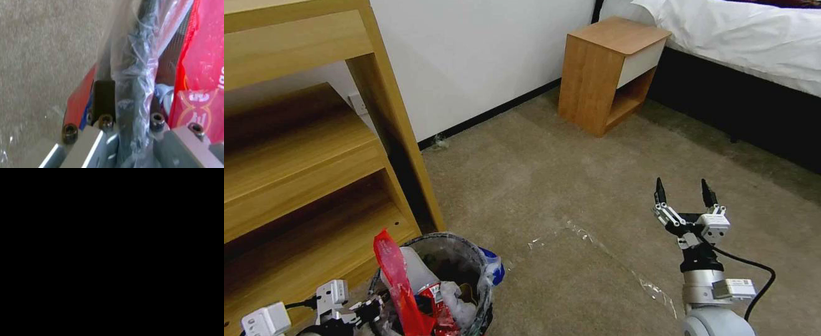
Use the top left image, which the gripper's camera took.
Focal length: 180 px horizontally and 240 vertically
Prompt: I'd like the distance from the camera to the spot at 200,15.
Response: 113 millimeters

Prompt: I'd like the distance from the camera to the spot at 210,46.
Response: 115 millimeters

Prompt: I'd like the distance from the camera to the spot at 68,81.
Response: 439 millimeters

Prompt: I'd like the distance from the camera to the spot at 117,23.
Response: 126 millimeters

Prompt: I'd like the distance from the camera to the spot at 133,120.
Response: 98 millimeters

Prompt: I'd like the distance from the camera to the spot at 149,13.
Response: 111 millimeters

